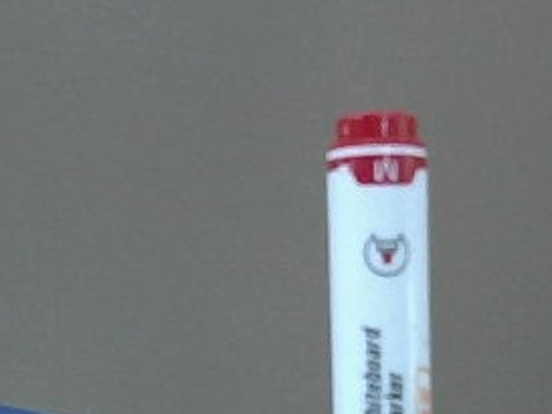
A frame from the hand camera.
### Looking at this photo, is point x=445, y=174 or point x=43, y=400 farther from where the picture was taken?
point x=43, y=400

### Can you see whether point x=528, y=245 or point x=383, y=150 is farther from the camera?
point x=528, y=245

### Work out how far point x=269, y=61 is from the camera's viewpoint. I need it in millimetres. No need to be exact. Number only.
411

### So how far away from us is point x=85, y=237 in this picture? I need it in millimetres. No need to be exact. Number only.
445

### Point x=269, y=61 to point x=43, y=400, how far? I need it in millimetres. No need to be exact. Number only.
196

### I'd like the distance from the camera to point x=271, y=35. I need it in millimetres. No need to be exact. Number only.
410

